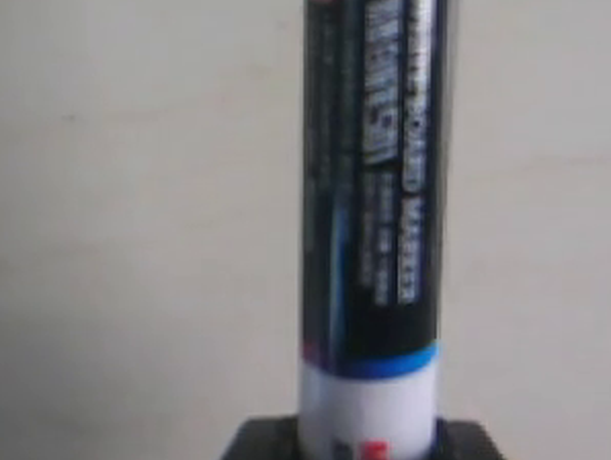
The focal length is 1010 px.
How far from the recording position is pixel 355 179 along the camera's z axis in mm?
86

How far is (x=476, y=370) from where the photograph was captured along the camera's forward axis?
144 millimetres

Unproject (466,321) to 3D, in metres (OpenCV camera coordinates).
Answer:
(0.023, 0.013, 0.142)

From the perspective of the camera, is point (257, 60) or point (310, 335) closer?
point (310, 335)

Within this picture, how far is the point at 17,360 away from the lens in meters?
0.138

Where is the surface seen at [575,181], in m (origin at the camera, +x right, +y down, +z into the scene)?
(0.037, -0.007, 0.138)

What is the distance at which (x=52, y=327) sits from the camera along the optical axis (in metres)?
0.138

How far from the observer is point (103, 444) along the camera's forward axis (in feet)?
0.467

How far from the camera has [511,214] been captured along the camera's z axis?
139 millimetres

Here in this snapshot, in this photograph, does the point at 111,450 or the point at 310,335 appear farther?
the point at 111,450

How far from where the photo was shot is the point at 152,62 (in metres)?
0.130

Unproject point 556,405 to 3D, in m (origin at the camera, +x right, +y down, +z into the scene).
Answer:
(0.037, 0.026, 0.146)

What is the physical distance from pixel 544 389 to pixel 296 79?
58mm

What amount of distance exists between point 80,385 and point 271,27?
0.055 meters

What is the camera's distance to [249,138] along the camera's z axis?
13.4 cm

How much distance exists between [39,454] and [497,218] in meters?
0.071

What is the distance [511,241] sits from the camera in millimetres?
140

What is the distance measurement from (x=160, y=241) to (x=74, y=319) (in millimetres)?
16

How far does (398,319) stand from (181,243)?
2.05 inches

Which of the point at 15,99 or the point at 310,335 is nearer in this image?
the point at 310,335

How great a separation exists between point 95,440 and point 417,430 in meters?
0.061
